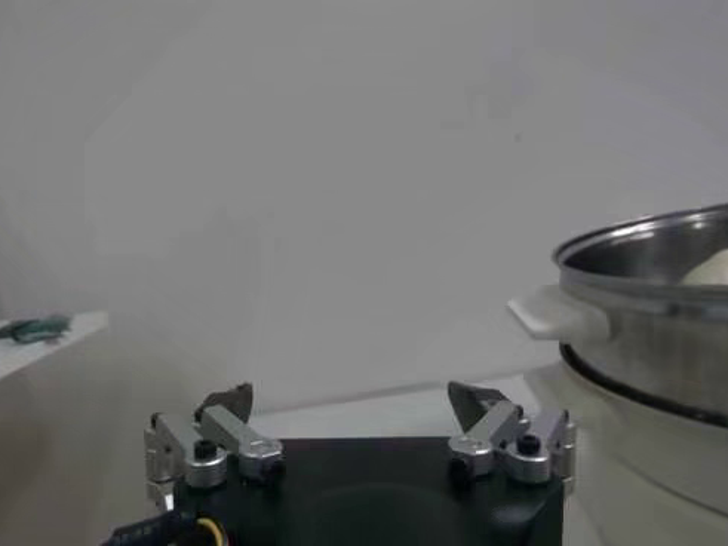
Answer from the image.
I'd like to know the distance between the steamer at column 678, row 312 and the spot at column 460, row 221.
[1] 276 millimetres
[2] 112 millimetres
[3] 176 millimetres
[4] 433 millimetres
[4] 433 millimetres
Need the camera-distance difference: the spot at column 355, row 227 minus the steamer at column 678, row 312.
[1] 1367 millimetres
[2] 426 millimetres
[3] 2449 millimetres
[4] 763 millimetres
[2] 426 millimetres
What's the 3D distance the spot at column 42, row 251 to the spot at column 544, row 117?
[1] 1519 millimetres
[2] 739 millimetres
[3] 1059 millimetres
[2] 739 millimetres
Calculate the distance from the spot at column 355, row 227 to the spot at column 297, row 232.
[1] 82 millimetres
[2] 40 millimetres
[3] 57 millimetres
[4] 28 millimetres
[1] 82 millimetres
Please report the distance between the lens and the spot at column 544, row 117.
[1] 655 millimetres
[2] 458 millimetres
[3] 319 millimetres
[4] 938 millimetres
[1] 655 millimetres
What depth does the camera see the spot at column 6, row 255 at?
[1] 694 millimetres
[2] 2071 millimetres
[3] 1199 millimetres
[1] 694 millimetres
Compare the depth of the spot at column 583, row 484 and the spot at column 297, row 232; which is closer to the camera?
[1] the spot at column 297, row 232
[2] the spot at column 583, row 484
[2] the spot at column 583, row 484
